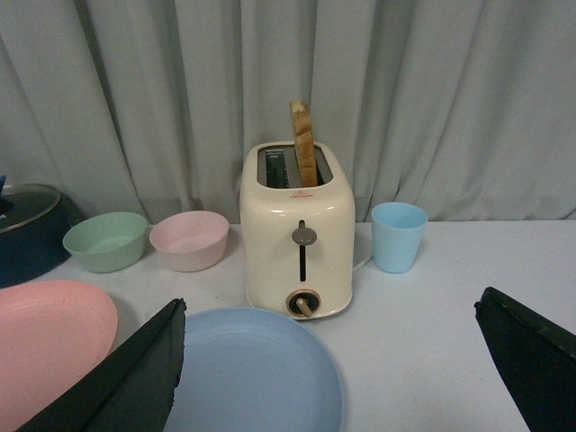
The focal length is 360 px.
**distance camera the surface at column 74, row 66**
Looks like 471 millimeters.

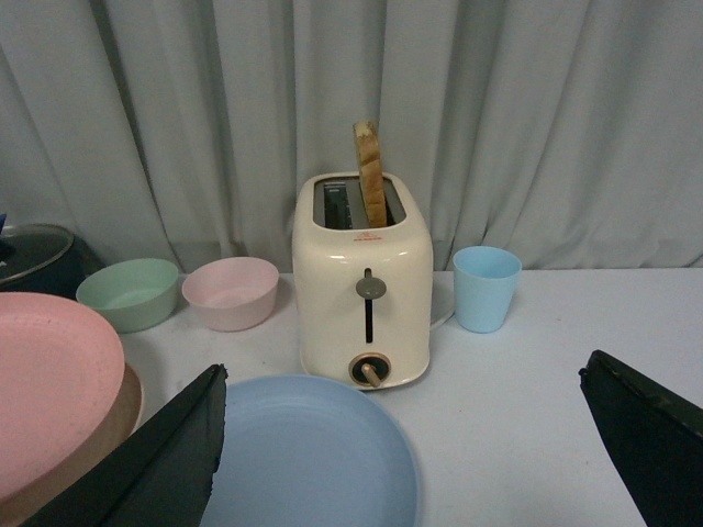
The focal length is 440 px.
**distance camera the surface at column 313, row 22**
Looks like 433 millimeters.

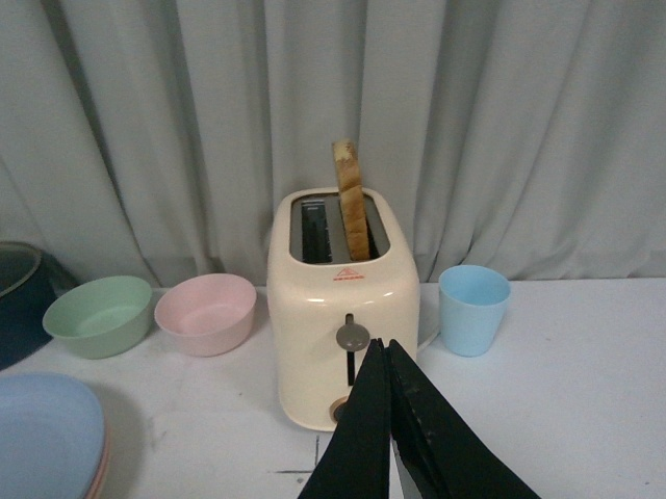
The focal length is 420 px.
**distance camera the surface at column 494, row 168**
Looks like 467 millimeters.

